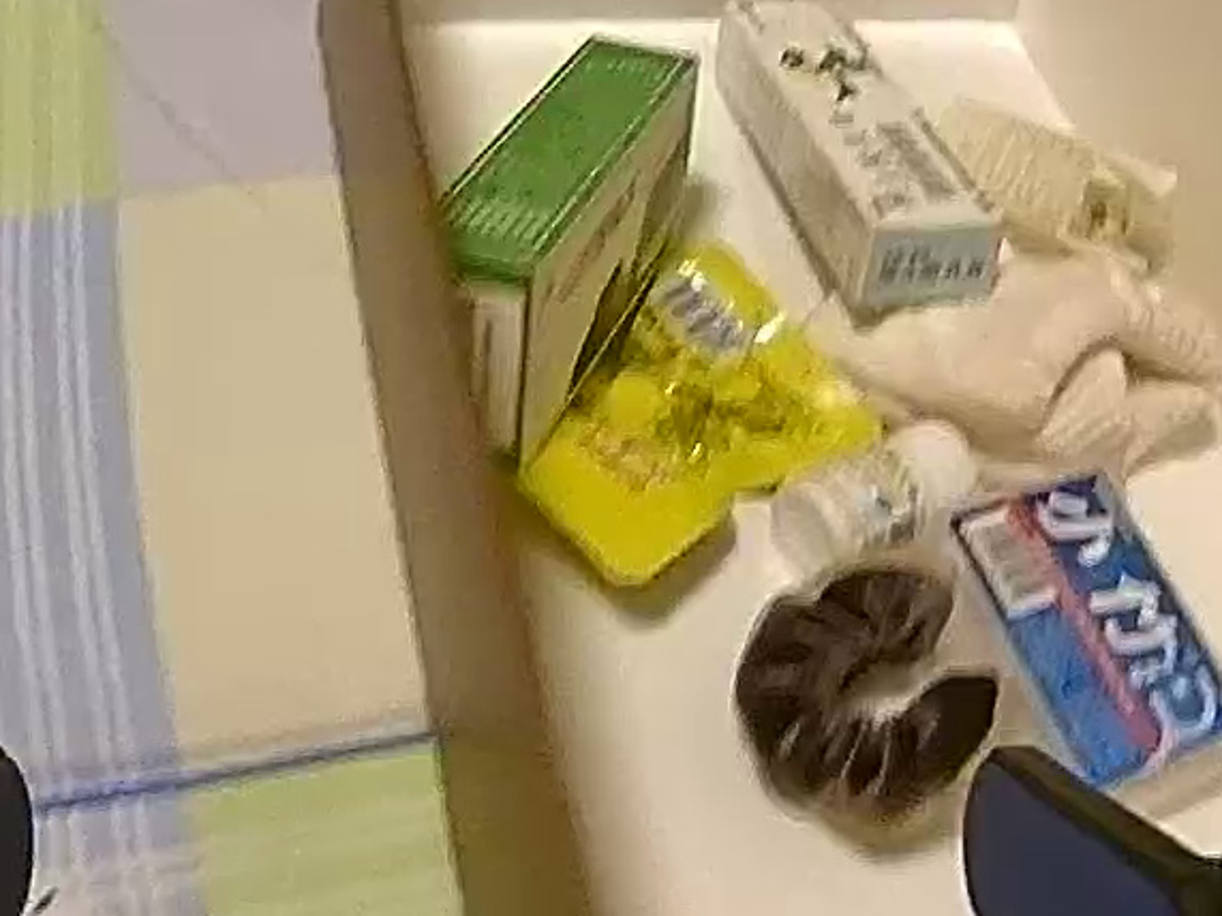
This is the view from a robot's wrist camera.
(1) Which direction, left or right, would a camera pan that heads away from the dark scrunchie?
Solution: left
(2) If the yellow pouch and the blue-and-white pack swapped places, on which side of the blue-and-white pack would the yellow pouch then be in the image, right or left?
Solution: right
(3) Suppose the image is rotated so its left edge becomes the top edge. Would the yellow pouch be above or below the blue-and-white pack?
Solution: above
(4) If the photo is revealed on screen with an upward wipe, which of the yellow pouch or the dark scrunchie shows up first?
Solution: the dark scrunchie
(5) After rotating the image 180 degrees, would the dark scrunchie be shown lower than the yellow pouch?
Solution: no
